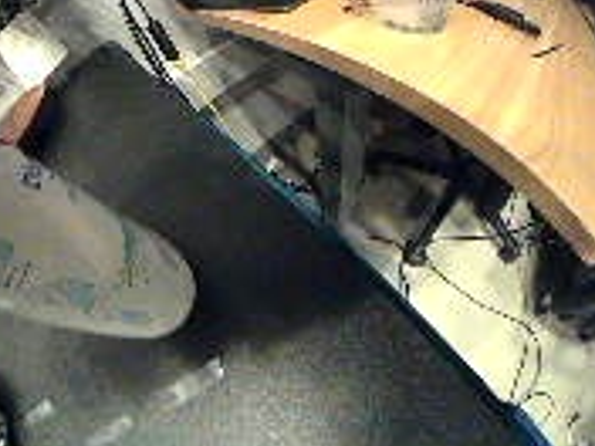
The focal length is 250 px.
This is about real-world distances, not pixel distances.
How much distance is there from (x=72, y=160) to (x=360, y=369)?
303 millimetres

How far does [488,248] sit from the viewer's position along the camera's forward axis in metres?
0.866

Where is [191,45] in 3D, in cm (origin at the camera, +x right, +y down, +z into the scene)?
(-26.0, -46.0, 53.2)

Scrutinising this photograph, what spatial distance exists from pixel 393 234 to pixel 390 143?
41.2 centimetres

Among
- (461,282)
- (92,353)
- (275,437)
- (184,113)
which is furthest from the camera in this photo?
(461,282)

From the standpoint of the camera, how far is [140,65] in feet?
0.822

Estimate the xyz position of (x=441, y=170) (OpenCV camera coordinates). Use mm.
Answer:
(556, -199, 911)

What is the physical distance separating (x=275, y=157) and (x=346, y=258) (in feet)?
3.361

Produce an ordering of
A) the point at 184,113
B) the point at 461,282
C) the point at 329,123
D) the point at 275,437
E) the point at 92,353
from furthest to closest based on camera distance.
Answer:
1. the point at 461,282
2. the point at 329,123
3. the point at 184,113
4. the point at 92,353
5. the point at 275,437

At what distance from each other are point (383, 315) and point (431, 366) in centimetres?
3.4

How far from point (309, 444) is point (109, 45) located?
0.603 m

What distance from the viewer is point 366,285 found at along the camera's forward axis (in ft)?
0.397

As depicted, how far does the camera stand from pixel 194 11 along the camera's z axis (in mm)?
330

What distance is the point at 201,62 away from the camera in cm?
56.7

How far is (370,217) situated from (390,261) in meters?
0.187

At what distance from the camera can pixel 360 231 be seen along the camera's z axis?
3.176ft

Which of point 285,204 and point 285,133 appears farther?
point 285,133

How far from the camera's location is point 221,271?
0.431 ft

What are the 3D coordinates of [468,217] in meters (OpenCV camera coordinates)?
(0.680, -0.021, 0.917)

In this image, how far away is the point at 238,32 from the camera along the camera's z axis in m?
0.301

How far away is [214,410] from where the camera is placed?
0.335 ft

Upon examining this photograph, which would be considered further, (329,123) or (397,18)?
(329,123)
